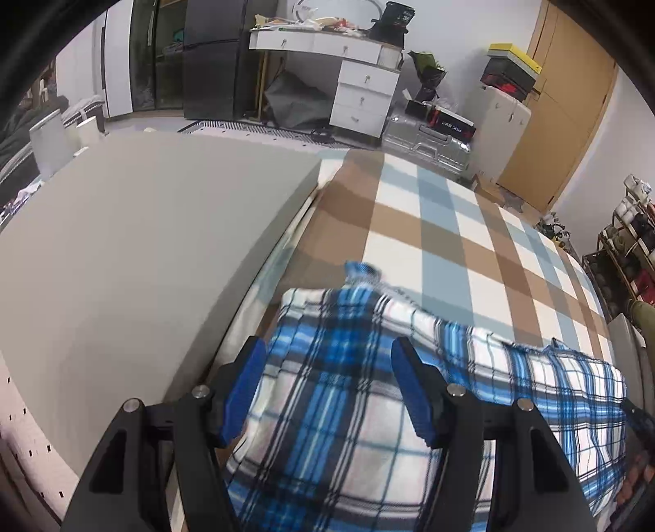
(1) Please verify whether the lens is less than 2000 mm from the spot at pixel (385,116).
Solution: yes
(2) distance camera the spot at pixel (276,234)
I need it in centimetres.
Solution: 19.8 cm
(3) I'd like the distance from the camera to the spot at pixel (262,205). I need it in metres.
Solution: 0.183 m
